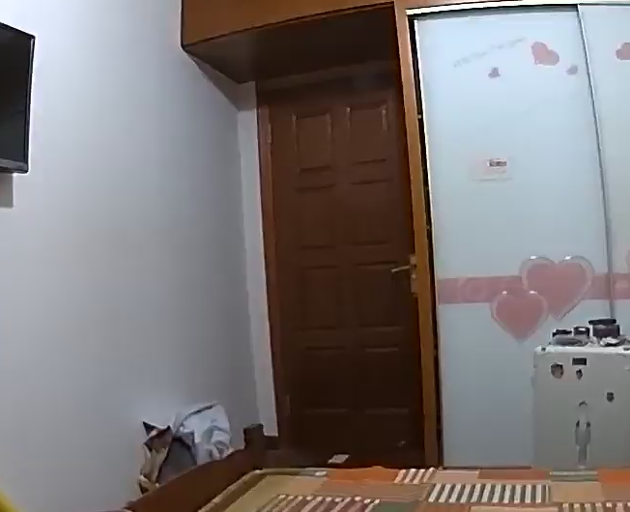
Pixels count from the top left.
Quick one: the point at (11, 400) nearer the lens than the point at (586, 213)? Yes
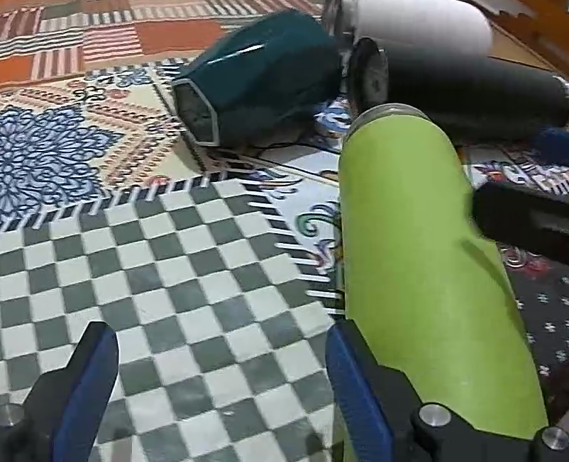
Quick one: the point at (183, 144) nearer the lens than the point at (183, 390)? No
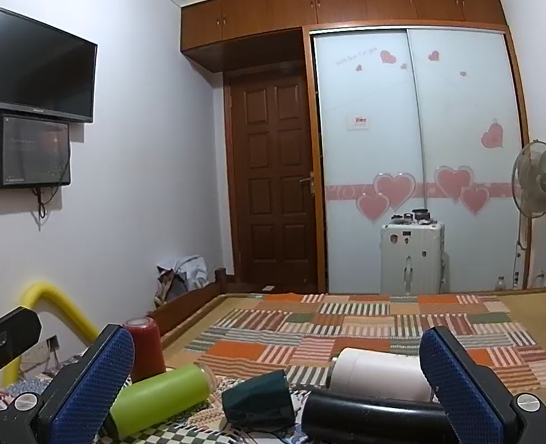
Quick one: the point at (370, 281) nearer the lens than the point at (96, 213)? No
